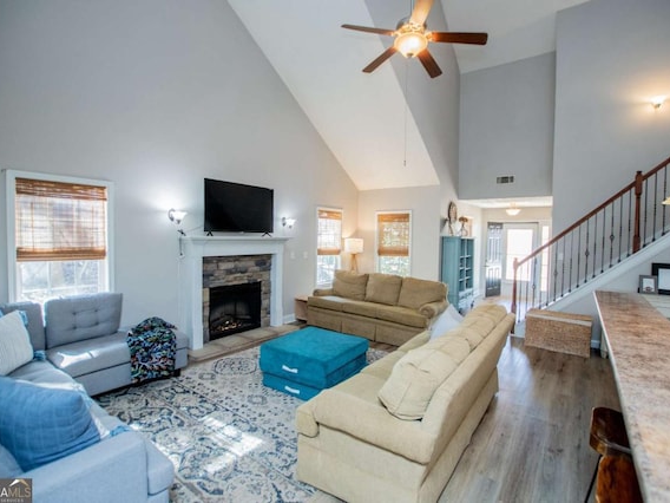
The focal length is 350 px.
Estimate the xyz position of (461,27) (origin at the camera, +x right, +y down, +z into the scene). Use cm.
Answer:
(250, -441, 683)

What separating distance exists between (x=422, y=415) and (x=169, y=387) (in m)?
2.86

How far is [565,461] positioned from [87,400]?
3359 millimetres

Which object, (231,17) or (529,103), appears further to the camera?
(529,103)

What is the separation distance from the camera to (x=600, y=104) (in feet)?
18.7

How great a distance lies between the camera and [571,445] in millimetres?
2693

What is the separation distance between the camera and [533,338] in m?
5.03

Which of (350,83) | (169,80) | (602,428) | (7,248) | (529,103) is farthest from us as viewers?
(529,103)

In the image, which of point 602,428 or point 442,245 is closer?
point 602,428

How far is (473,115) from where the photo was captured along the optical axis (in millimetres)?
7609

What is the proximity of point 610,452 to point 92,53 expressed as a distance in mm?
5477

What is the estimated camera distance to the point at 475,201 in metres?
7.95

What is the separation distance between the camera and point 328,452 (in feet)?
6.92

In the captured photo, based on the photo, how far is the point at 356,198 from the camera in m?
7.85

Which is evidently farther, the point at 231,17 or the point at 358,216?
the point at 358,216

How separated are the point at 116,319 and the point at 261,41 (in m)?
4.54

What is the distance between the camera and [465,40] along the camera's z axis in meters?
3.56

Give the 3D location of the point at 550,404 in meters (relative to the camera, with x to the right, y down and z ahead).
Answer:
(2.09, 1.48, 3.36)

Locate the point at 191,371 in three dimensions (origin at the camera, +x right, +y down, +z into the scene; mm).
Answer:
(-1671, 1396, 4053)

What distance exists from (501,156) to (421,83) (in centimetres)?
261

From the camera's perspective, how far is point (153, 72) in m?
4.32

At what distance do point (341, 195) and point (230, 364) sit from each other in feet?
14.0

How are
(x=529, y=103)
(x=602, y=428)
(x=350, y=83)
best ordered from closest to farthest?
(x=602, y=428) → (x=350, y=83) → (x=529, y=103)
